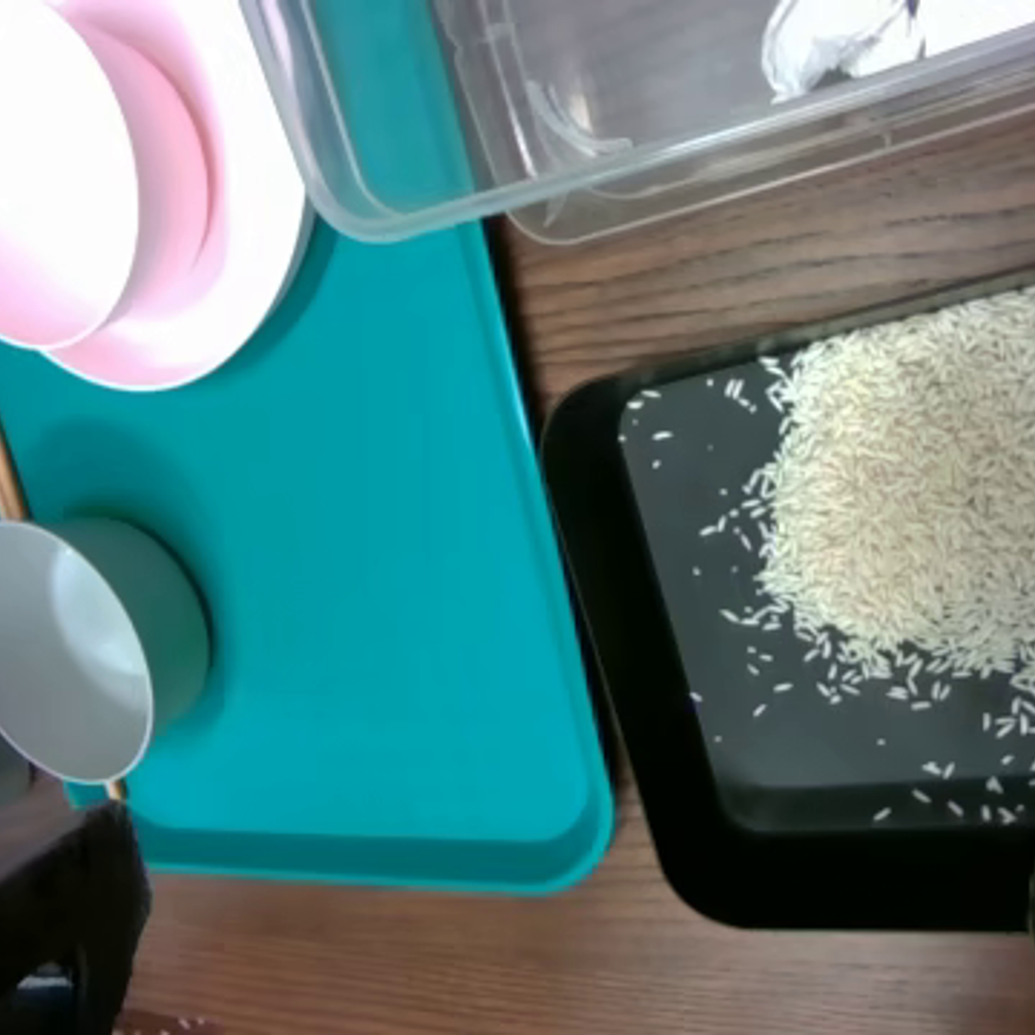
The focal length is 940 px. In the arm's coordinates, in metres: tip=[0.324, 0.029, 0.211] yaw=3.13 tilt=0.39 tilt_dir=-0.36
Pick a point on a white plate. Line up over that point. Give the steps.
White plate: pixel (153, 349)
Going straight down, the gripper lands at: (839, 436)
Error right in the picture ≈ -0.261 m
Error up in the picture ≈ 0.015 m
Picture right, in the arm's axes = (cos(yaw), sin(yaw)) = (cos(3.13), sin(3.13)) = (-1.000, 0.012)
Picture up, in the arm's axes = (-sin(yaw), cos(yaw)) = (-0.012, -1.000)
Move = error right × picture right + error up × picture up = -0.261 × (-1.000, 0.012) + 0.015 × (-0.012, -1.000) = (0.261, -0.018) m
New position = tip + move = (0.324, 0.029) + (0.261, -0.018) = (0.585, 0.011) m
Length of the move = √(0.261² + (-0.018)²) = 0.262 m
Lined up before the move (within 0.02 m)? 0.262 ≥ 0.02, so no
